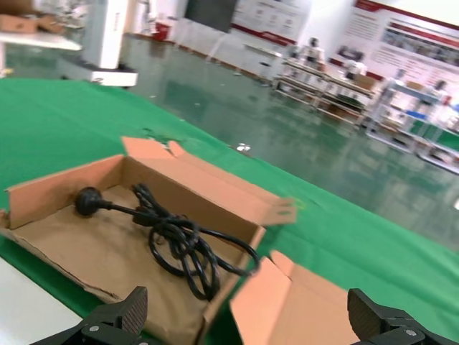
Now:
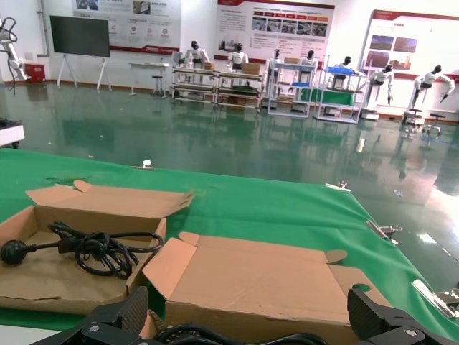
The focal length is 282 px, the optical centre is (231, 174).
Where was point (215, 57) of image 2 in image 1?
[330, 60]
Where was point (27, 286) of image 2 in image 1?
[88, 250]
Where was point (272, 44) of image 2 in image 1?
[397, 63]
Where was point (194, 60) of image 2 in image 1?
[308, 58]
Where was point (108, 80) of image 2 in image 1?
[219, 55]
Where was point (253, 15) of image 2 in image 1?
[388, 26]
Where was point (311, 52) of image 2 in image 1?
[442, 82]
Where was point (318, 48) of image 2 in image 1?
[451, 80]
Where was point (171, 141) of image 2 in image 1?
[258, 130]
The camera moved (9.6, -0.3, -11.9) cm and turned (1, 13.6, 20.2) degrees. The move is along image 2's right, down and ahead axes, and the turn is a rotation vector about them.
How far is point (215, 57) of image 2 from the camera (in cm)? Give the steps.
In image 1: (330, 60)
Lens distortion: small
With the camera's turn undone = (330, 60) rotated by (-1, -13.6, -20.2) degrees = (218, 55)
Disparity in x = 218 - 215 = 3 px, too small to triangulate
Estimated depth ≈ 655.7 cm
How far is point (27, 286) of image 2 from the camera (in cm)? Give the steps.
In image 1: (88, 250)
Lens distortion: small
With the camera's turn undone = (88, 250) rotated by (-1, -13.6, -20.2) degrees = (35, 332)
Disparity in y = 332 - 286 = 46 px
Pixels from centre = 332 - 174 = 158 px
Depth = (focal length * move down - pixels from centre * move ahead) / disparity = (282 * (-0.3) - 158 * (-11.9)) / 46 = (-84.6 - (-1880.2)) / 46 = 1795.6 / 46 = 39.0 cm
